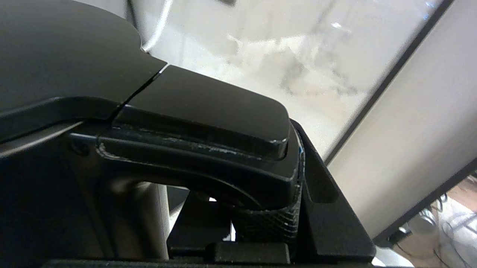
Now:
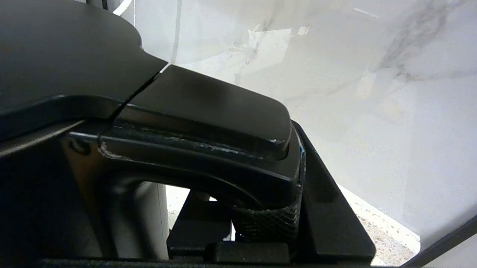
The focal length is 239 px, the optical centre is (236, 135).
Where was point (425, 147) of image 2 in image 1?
[306, 124]
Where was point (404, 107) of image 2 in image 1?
[295, 104]
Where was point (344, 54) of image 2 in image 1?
[269, 76]
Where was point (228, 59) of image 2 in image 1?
[215, 73]
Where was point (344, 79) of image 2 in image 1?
[270, 89]
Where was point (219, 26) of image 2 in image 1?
[210, 55]
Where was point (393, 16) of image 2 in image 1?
[286, 62]
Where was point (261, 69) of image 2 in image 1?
[232, 80]
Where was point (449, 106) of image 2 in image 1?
[311, 104]
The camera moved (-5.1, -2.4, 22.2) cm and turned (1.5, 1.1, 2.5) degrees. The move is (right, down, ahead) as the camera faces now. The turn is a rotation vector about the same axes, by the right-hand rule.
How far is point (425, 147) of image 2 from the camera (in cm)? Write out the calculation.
Same point in image 1: (306, 124)
Lens distortion: too large to triangulate
Estimated depth ~ 20.7 cm
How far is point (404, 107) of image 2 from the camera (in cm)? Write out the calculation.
Same point in image 1: (295, 104)
Lens distortion: small
With the camera's turn undone = (295, 104) rotated by (-1.5, -1.1, -2.5) degrees = (289, 108)
Disparity in x = 289 - 404 = -115 px
Pixels from centre = 289 - 236 = 53 px
Depth = (focal length * move right - pixels from centre * move ahead) / disparity = (239 * (-5.1) - 53 * 22.2) / (-115) = (-1218.9 - 1176.6) / (-115) = -2395.5 / (-115) = 20.8 cm
